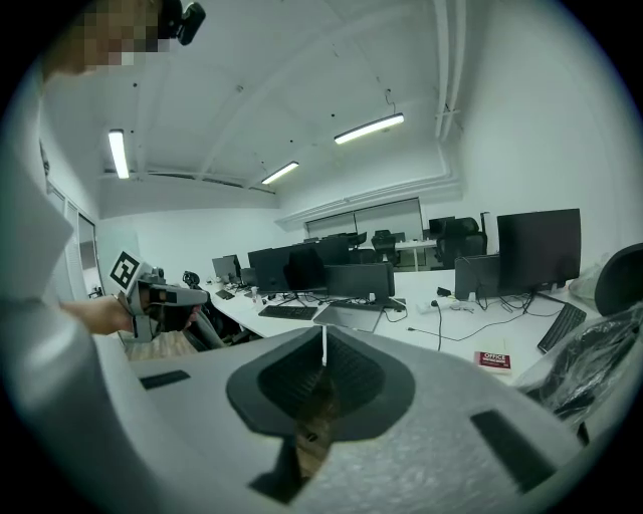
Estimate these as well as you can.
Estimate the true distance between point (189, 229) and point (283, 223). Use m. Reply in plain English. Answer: Point (189, 229) and point (283, 223) sit about 3.12m from each other.
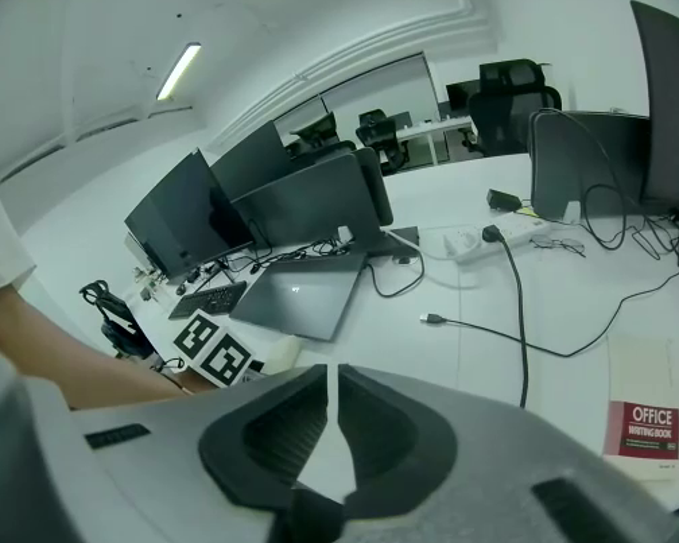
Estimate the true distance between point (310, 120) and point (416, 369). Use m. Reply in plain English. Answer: Point (310, 120) and point (416, 369) sit about 4.23m from each other.
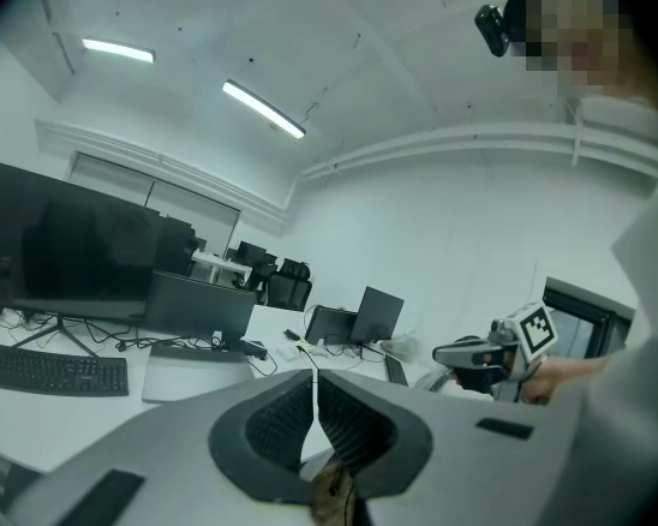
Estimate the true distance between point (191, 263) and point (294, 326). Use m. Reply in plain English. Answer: Point (191, 263) and point (294, 326) sit about 2.44m from each other.
